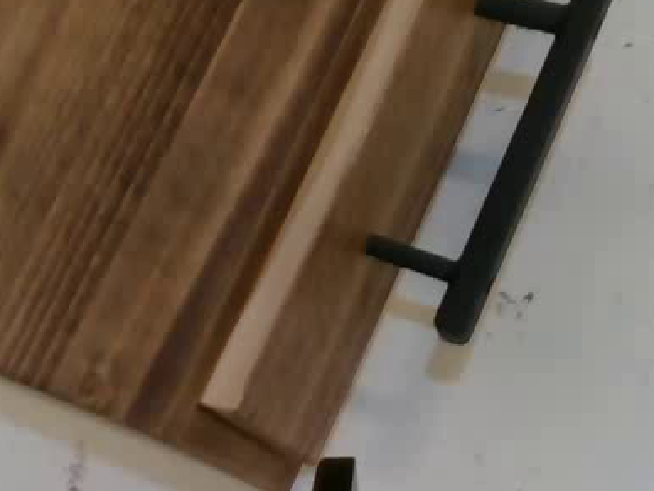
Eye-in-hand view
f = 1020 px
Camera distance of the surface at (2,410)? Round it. about 21 inches
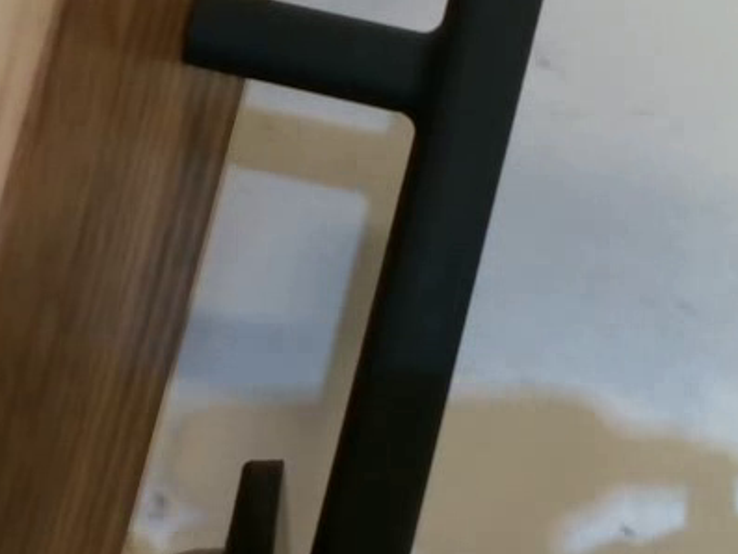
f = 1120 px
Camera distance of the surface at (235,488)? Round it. about 9 inches
